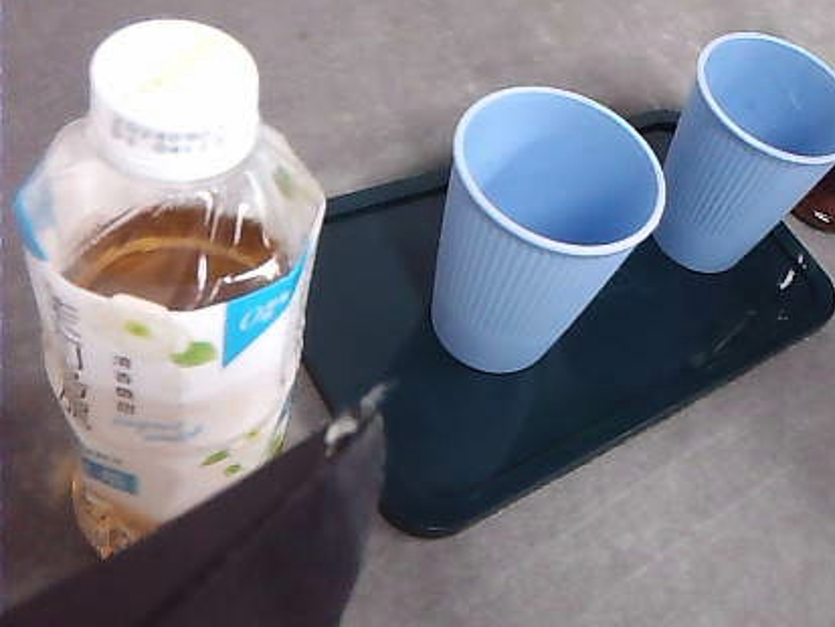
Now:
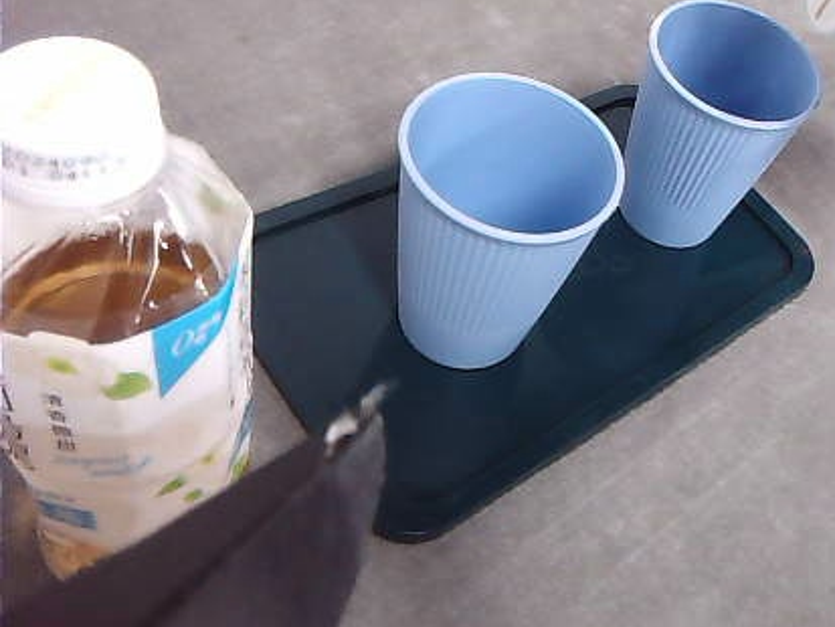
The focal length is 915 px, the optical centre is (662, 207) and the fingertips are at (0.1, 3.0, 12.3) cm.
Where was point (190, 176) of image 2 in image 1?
[273, 161]
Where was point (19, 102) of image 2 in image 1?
[134, 76]
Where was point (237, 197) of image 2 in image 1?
[312, 184]
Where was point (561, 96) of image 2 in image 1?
[609, 115]
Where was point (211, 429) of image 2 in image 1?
[260, 405]
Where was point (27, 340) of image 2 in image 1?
[110, 302]
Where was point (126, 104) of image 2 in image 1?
[229, 86]
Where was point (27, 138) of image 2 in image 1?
[138, 111]
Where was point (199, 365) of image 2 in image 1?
[261, 340]
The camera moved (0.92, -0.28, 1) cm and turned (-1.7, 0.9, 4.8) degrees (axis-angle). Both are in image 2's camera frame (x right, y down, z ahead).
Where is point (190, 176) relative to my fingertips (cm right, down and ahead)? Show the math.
In image 1: (273, 161)
Lens distortion: small
Corrected for the turn = (273, 161) rotated by (1.7, -0.9, -4.8) degrees = (252, 167)
Parallax in x = 252 - 190 = 62 px
Pixels from centre = 252 - 662 = -410 px
Depth = (focal length * move right - pixels from centre * move ahead) / parallax = (915 * 0.92 - (-410) * 1) / 62 = (841.8 - (-410)) / 62 = 1251.8 / 62 = 20.2 cm
Right of the camera = (x - centre x) * depth / focal length = (190 - 662) * 20.2 / 915 = -10.4 cm
Down from the camera = (y - centre y) * depth / focal length = (176 - 207) * 20.2 / 915 = -0.7 cm
From the fingertips = (right, down, depth) - fingertips = (-10.4, -0.7, 20.2) - (0.1, 3.0, 12.3) = (-10.5, -3.7, 7.9) cm
Between the fingers? no
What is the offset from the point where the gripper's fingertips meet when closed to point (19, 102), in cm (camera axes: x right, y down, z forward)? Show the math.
In image 1: (134, 76)
Lens distortion: small
Corrected for the turn = (134, 76) rotated by (1.7, -0.9, -4.8) degrees = (102, 93)
Parallax in x = 102 - 19 = 83 px
Pixels from centre = 102 - 662 = -560 px
Depth = (focal length * move right - pixels from centre * move ahead) / parallax = (915 * 0.92 - (-560) * 1) / 83 = (841.8 - (-560)) / 83 = 1401.8 / 83 = 16.9 cm
Right of the camera = (x - centre x) * depth / focal length = (19 - 662) * 16.9 / 915 = -11.9 cm
Down from the camera = (y - centre y) * depth / focal length = (102 - 207) * 16.9 / 915 = -1.9 cm
From the fingertips = (right, down, depth) - fingertips = (-11.9, -1.9, 16.9) - (0.1, 3.0, 12.3) = (-12.0, -4.9, 4.6) cm
Between the fingers? no
